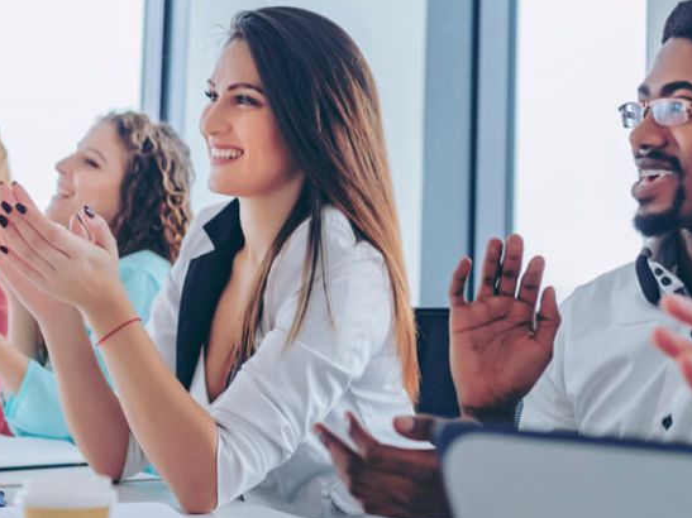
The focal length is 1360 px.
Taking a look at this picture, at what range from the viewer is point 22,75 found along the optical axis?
441 cm

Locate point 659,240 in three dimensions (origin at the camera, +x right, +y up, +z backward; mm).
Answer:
(449, 26, -1923)

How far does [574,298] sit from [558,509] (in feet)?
4.24

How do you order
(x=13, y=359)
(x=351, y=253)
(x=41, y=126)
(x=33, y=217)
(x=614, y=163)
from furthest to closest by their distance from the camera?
(x=41, y=126) → (x=614, y=163) → (x=13, y=359) → (x=351, y=253) → (x=33, y=217)

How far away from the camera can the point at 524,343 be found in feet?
5.96

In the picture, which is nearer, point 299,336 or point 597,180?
point 299,336

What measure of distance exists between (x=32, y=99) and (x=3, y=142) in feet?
1.91

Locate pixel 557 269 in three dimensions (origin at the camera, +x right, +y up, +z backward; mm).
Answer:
(620, -32, -3963)

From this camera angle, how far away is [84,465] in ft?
7.28

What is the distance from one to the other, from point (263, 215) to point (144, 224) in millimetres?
847

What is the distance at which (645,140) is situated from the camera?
183 cm

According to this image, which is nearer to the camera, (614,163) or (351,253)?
(351,253)

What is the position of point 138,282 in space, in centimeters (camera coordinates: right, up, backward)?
(-44, -5, -296)

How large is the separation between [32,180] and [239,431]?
8.78ft

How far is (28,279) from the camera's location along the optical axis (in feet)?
5.93

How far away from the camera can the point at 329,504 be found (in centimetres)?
212

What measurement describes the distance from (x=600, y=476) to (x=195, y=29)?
3.94m

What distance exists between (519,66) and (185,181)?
5.05 feet

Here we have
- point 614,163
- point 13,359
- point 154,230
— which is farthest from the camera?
point 614,163

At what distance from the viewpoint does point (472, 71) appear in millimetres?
4374

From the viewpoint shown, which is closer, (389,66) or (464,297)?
(464,297)

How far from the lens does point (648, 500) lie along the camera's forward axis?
2.16 feet

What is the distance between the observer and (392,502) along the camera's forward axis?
1189 mm
